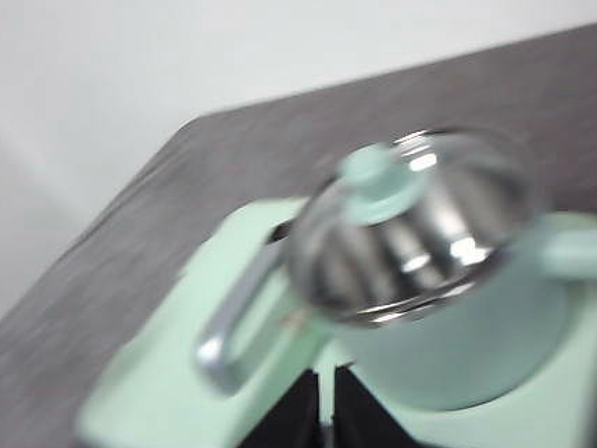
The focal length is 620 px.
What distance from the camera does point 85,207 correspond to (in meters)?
1.647

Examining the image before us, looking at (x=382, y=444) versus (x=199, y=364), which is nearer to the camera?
(x=382, y=444)

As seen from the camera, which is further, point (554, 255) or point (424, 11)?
point (424, 11)

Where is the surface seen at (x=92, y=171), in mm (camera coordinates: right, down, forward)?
(-480, -123, 1490)

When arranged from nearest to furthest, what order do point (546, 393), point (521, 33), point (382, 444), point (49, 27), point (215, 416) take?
point (382, 444), point (546, 393), point (215, 416), point (521, 33), point (49, 27)

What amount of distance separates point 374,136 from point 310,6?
0.240 metres

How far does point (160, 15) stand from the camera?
1028 mm

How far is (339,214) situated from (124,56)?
0.867 m

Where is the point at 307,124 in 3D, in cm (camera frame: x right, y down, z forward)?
(1.3, -14.2, 89.0)

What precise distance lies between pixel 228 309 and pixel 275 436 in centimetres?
33.0

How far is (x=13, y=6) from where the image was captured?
118.3 centimetres

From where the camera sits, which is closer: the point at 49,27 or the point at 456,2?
the point at 456,2

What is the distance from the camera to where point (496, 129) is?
638mm

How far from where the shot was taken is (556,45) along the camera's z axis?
702 millimetres

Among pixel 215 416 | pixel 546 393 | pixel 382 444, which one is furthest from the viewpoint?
pixel 215 416

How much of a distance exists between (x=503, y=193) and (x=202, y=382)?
0.239 m

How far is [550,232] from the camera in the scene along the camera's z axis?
1.072 feet

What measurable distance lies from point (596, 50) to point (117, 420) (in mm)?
583

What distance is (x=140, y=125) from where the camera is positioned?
1265mm

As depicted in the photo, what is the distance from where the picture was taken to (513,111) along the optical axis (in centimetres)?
64.7

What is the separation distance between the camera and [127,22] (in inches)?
42.25

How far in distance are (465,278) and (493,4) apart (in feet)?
1.801

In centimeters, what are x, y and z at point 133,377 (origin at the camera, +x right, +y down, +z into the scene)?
(-12.5, 11.8, 48.1)
